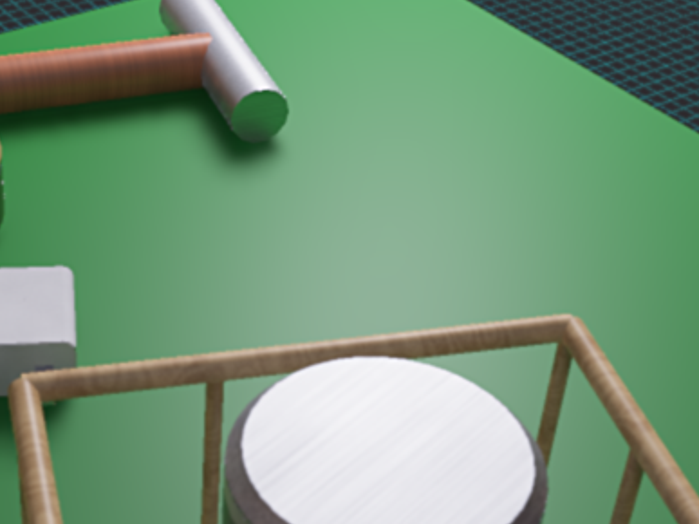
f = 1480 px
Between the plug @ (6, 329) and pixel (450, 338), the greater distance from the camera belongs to the plug @ (6, 329).
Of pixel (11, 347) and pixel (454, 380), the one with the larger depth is pixel (11, 347).
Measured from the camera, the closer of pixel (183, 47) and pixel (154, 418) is pixel (154, 418).
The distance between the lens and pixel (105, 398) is 51 centimetres.
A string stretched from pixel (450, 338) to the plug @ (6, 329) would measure 17 centimetres.
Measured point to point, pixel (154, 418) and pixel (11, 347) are 5 centimetres apart.
